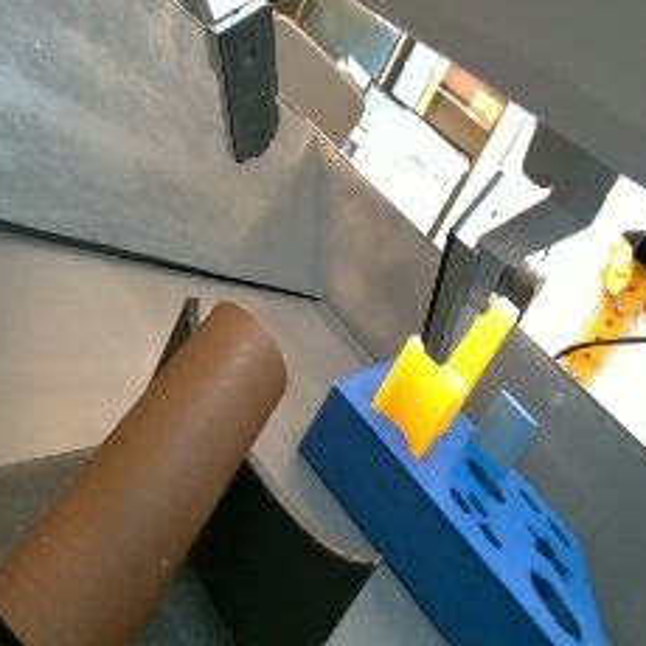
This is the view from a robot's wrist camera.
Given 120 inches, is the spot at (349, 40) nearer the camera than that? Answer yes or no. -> No
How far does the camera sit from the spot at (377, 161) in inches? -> About 100 inches from the camera.
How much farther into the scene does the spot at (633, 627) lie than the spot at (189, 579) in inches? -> Roughly 11 inches.
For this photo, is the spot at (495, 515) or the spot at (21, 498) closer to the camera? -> Closer: the spot at (21, 498)
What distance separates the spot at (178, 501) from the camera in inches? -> Close to 5 inches.
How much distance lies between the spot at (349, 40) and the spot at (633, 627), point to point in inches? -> Somewhere around 180 inches.
